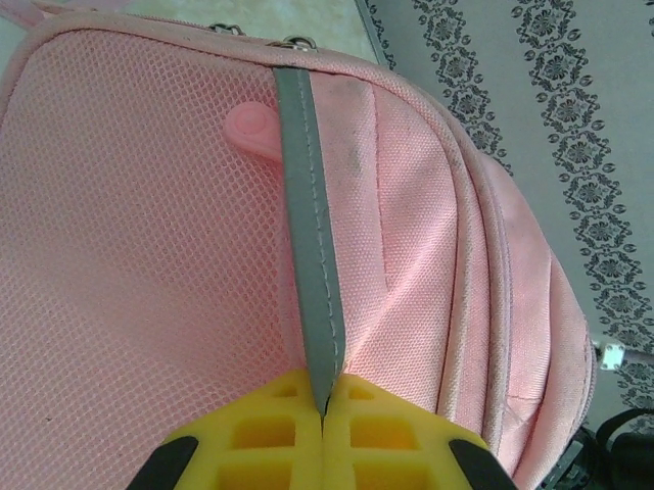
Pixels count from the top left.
How long is the grey trim strip at (310, 225) in actual size?
Roughly 2.9 inches.
I want to know how far the backpack at (148, 296) is from the camera.
Roughly 4.1 inches.
